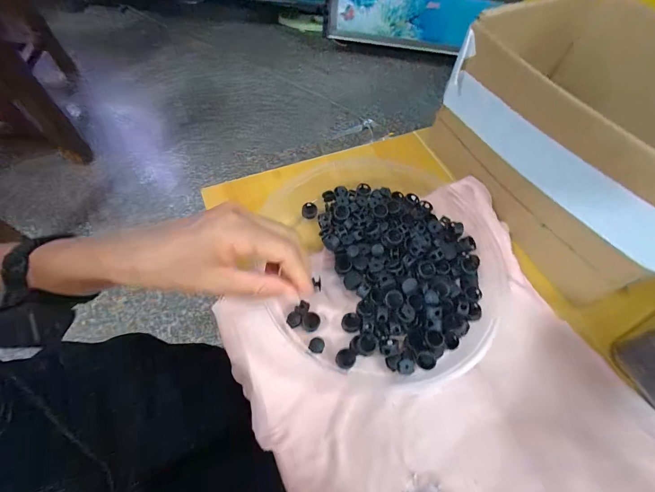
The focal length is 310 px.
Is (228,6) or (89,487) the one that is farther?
(228,6)

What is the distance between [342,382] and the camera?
265 mm

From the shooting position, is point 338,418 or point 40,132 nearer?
point 338,418

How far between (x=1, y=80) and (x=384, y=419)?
1.251m

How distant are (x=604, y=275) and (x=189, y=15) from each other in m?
1.868

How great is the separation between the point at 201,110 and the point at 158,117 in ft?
0.531

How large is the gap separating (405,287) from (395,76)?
135.5 cm

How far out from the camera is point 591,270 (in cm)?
28.3

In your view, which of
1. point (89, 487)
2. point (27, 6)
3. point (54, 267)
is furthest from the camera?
point (27, 6)

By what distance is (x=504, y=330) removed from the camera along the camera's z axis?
28.4 cm

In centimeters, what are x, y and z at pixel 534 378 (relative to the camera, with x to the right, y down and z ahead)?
(18.2, 11.6, 27.0)

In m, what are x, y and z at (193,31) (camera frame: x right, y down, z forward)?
(-0.644, -1.029, 1.472)

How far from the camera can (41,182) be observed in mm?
992

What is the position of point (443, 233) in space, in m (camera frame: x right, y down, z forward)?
(0.125, -0.013, 0.329)

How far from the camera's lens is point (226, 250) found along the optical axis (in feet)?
0.671

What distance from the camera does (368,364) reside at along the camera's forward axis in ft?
0.904

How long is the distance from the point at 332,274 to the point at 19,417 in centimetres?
31.6

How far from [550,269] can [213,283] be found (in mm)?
326

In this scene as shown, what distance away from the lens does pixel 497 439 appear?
253mm

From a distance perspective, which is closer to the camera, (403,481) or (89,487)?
(403,481)

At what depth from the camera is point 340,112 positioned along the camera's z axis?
49.27 inches

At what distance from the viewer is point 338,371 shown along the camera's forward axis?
0.884 ft

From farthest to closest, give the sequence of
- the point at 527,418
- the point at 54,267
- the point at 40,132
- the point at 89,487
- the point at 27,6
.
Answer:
the point at 27,6 → the point at 40,132 → the point at 89,487 → the point at 527,418 → the point at 54,267
